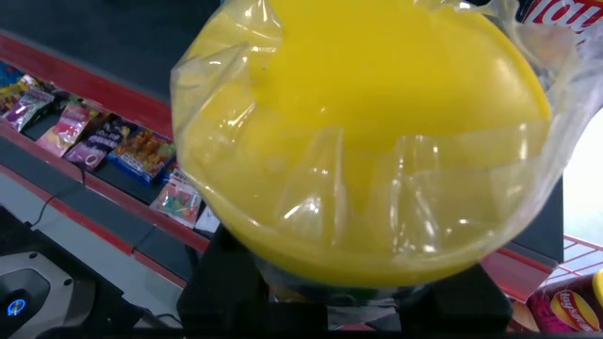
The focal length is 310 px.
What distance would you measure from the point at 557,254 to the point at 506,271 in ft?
0.13

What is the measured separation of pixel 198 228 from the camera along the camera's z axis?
717 mm

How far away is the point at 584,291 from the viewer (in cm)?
37.6

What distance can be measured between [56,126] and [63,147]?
85mm

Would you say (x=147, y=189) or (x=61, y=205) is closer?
(x=147, y=189)

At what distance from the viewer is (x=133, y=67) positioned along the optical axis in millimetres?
401

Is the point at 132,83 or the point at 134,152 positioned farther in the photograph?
the point at 134,152

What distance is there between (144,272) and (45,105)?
0.63 metres

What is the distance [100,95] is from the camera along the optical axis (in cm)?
39.7

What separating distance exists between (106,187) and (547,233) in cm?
89.4

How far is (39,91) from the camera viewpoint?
38.09 inches

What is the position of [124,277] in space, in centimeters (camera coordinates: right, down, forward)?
(-62.8, 38.6, 110.9)

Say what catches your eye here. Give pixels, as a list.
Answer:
- plastic-wrapped yellow lid (366,141)

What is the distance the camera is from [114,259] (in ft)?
3.73

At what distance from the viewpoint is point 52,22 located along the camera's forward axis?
18.70 inches

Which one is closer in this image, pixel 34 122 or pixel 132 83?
pixel 132 83

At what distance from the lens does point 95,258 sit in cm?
114.3

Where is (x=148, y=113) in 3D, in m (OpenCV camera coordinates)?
(-0.179, -0.067, 0.366)
